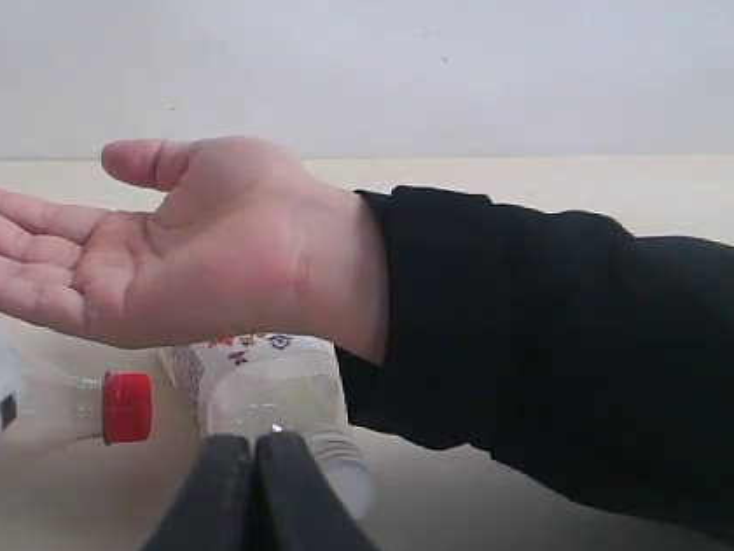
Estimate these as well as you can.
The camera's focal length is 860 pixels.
In the picture, is moving to the red cap at (124,408) from the centre a move away from or towards the left edge?
(A) away from
(B) towards

B

Imagine arms parked at each side of the frame. Which arm, right or left, would need to stretch less to reach the red cap at (124,408)?
(A) left
(B) right

A

To hold on to the dark sleeve at (560,345) for as long as possible while panning, which way should the camera go, right or left?
(A) right
(B) left

A

